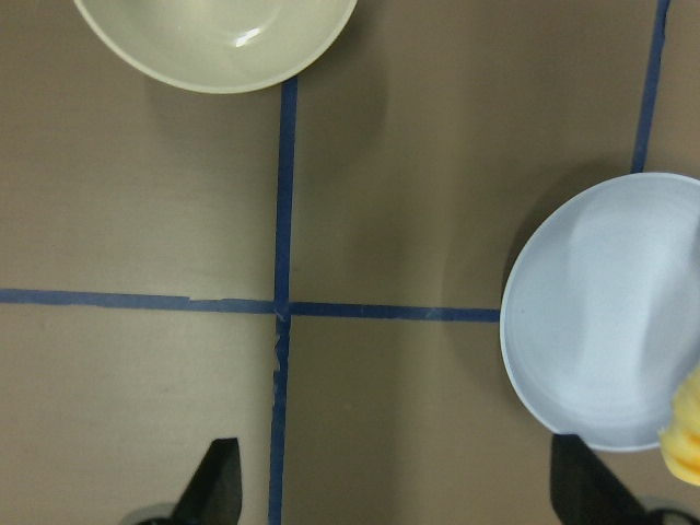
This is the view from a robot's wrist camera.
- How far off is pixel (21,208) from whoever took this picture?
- 32.6 centimetres
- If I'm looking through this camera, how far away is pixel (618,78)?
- 34.4 centimetres
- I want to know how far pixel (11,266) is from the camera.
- 33.2 centimetres
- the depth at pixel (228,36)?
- 31.1 centimetres
